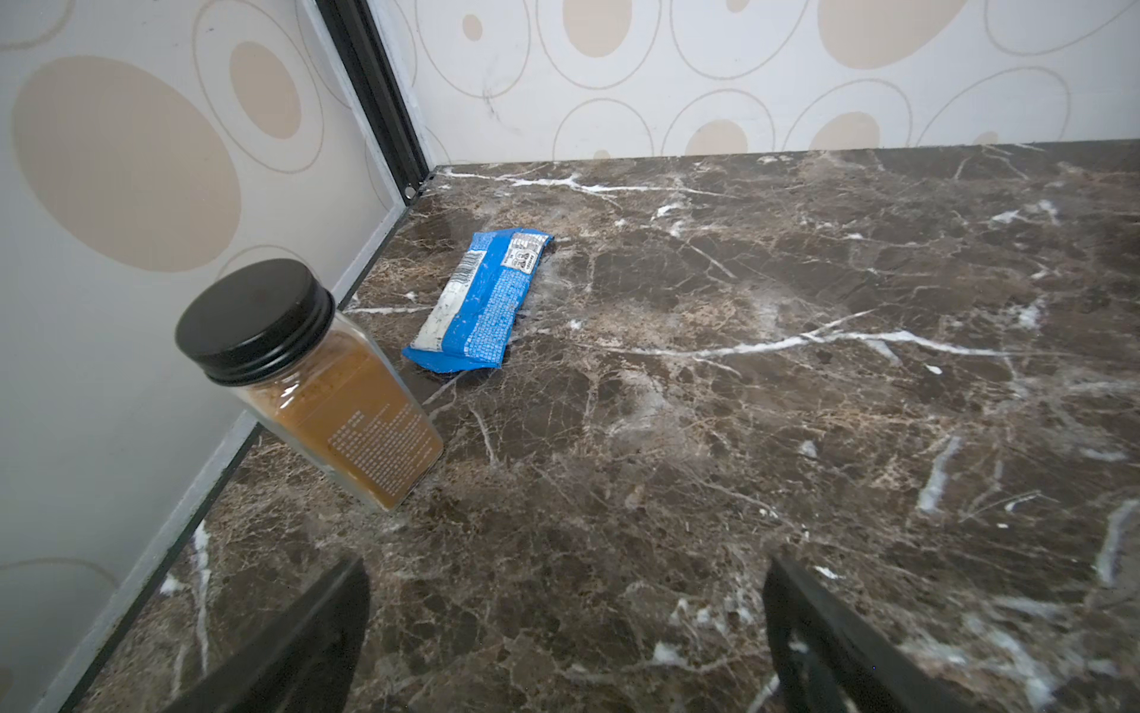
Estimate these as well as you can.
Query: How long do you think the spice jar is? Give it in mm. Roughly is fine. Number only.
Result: 106
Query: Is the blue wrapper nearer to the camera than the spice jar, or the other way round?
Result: spice jar
